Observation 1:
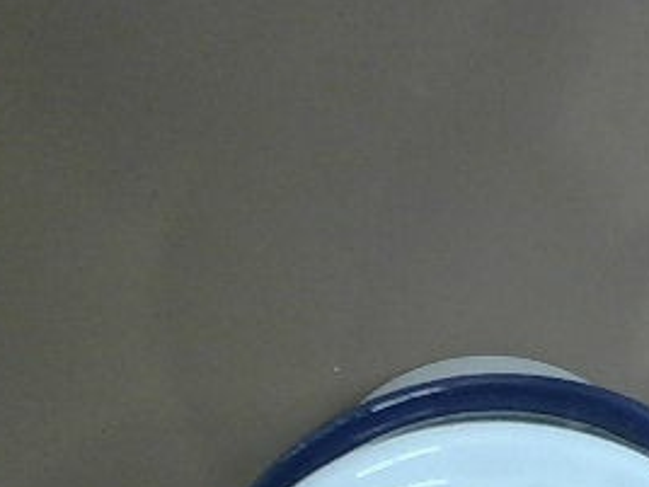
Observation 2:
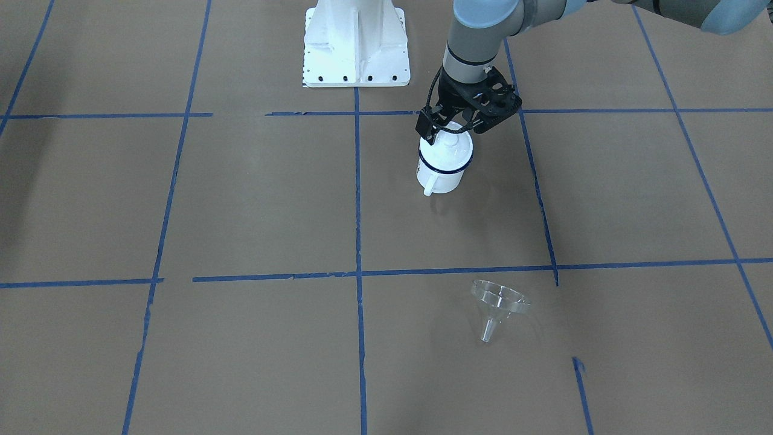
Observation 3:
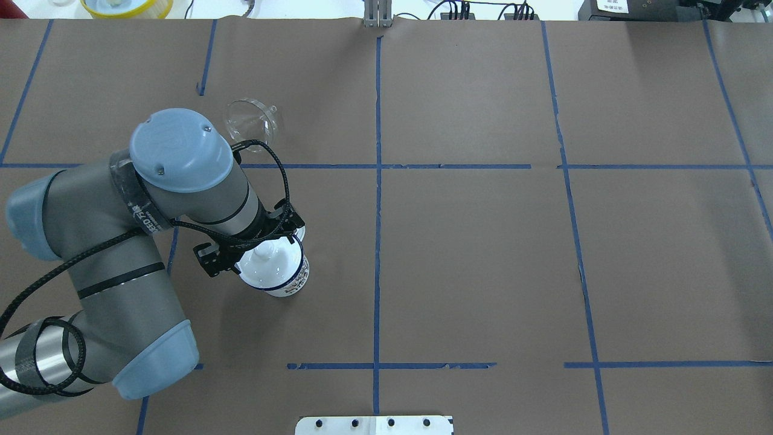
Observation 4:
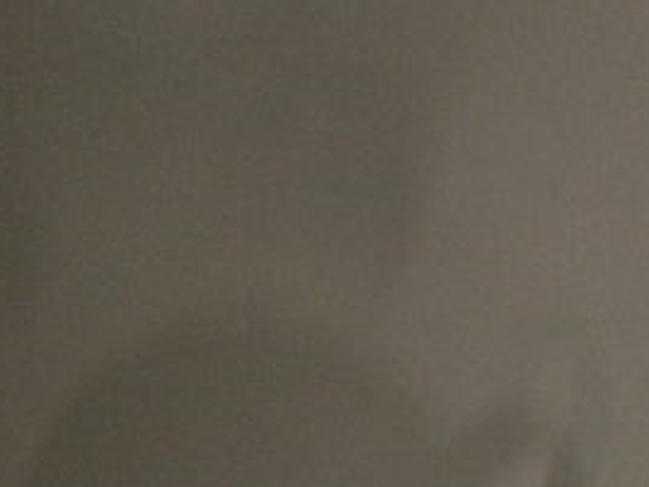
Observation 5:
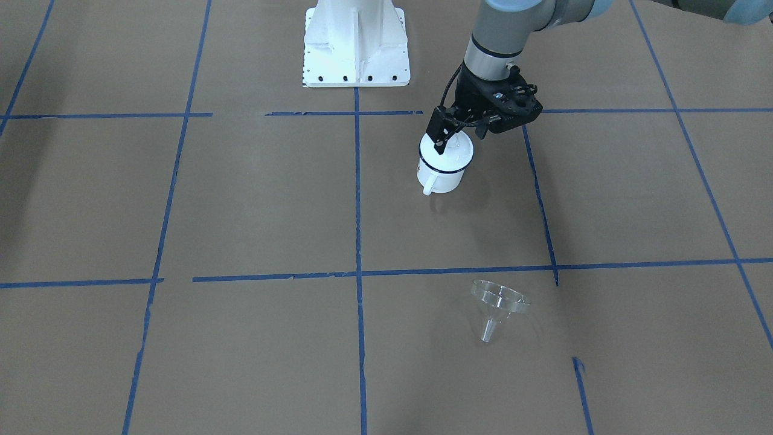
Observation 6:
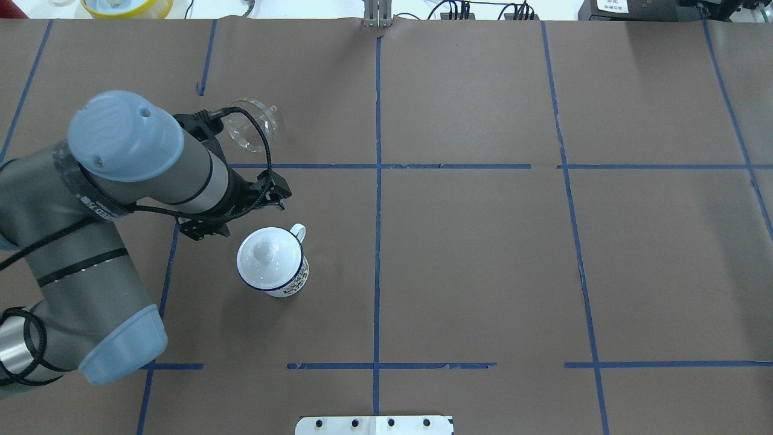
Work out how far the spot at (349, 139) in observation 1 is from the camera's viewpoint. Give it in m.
0.280

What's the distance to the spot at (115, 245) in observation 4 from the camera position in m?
0.295

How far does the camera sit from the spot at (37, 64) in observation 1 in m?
0.290

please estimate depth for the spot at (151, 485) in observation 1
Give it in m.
0.286

